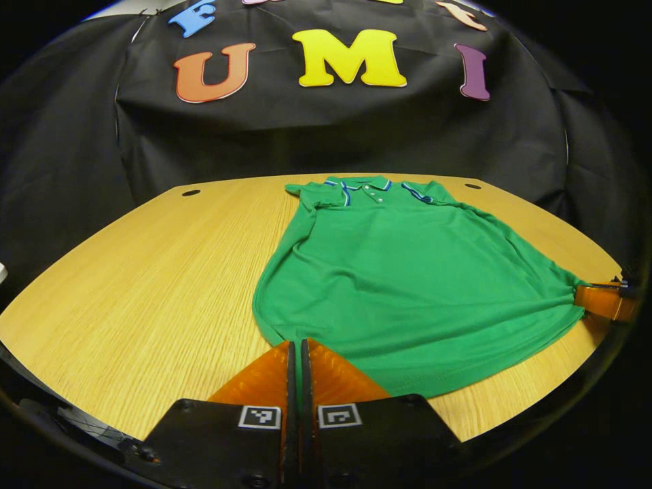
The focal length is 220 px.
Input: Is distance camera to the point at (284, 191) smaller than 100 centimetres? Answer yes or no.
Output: yes
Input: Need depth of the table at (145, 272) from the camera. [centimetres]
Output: about 21.1 centimetres
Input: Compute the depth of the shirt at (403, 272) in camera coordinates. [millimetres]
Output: about 221 millimetres
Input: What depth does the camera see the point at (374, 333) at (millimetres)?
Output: about 158 millimetres
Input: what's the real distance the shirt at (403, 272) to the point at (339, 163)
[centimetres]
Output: about 55.7 centimetres
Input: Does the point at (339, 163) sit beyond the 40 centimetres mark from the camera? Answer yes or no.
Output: yes
